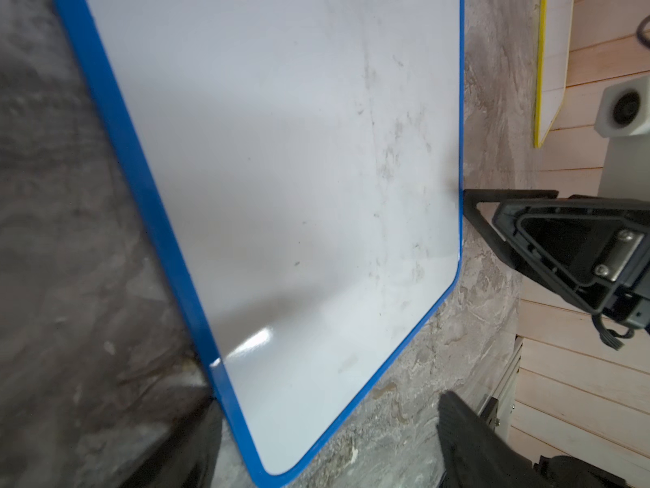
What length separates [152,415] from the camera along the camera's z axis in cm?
8.1

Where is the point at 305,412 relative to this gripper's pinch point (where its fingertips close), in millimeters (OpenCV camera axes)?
(-11, 22, 33)

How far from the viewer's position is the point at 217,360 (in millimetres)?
93

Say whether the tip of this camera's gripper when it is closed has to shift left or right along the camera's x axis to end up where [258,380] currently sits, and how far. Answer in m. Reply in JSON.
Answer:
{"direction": "left", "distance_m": 0.028}

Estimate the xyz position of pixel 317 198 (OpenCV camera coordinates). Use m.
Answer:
(-0.003, -0.017, 0.114)

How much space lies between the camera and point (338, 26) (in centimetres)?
10.9

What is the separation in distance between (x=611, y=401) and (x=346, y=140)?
72.7 cm

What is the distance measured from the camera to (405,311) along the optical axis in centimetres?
18.3

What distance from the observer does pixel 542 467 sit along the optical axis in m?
0.326

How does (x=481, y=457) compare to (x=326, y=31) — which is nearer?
(x=481, y=457)

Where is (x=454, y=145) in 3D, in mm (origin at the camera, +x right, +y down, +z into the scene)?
(96, -68, 201)

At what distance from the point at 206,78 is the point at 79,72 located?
2.8 cm

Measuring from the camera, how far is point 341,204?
12.4cm

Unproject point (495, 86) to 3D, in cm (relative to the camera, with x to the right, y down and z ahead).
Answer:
(15.8, -13.6, 25.1)

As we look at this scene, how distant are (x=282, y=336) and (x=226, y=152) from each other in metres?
0.068

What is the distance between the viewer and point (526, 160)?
37.0cm

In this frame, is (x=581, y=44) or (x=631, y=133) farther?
(x=581, y=44)

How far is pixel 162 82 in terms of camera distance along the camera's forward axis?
72 millimetres

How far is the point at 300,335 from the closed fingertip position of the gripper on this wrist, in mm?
31

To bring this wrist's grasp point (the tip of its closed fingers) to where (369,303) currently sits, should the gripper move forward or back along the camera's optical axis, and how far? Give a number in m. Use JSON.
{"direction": "forward", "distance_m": 0.058}

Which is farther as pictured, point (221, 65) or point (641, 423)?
point (641, 423)

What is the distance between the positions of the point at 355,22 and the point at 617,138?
0.200 meters

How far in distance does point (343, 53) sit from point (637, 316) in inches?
8.43

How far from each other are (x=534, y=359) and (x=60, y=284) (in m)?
0.758

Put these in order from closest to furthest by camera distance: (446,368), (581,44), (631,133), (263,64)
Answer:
(263,64) < (631,133) < (446,368) < (581,44)

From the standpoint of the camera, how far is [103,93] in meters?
0.065

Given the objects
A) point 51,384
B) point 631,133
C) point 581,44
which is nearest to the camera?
point 51,384
